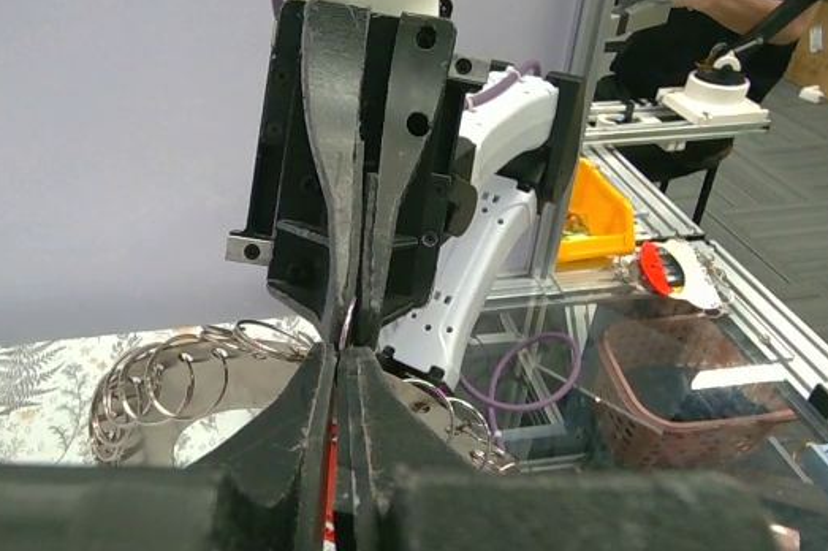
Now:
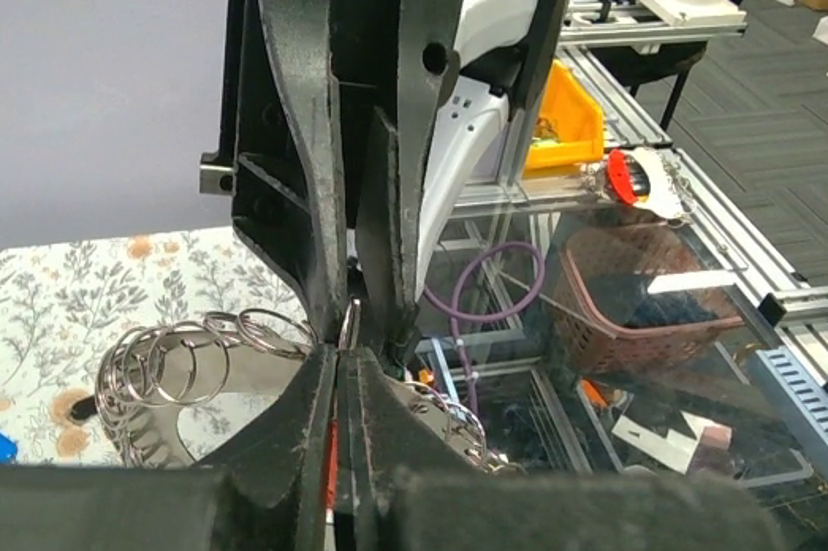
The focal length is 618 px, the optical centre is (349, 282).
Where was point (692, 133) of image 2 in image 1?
[727, 225]
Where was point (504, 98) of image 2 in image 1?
[531, 193]
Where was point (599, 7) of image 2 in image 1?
[623, 108]
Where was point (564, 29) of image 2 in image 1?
[589, 130]
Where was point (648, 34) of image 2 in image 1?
[673, 132]
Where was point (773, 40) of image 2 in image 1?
[802, 135]
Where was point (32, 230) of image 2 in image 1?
[82, 323]
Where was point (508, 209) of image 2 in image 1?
[543, 301]
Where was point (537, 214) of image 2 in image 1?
[572, 306]
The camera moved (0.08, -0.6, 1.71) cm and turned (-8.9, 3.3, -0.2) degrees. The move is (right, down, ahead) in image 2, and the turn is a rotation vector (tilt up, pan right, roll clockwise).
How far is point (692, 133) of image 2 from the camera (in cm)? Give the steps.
Same point in image 1: (727, 225)
Lens distortion: small
Corrected for the turn = (727, 225) rotated by (8.9, -3.3, 0.2) degrees = (689, 131)
Disparity in x = 689 − 692 = -3 px, too small to triangulate
Depth by eye ≈ 249.6 cm
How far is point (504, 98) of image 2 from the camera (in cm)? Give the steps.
Same point in image 1: (531, 193)
Lens distortion: small
Corrected for the turn = (531, 193) rotated by (8.9, -3.3, 0.2) degrees = (499, 95)
Disparity in x = 499 − 504 = -5 px, too small to triangulate
Depth by eye ≈ 51.5 cm
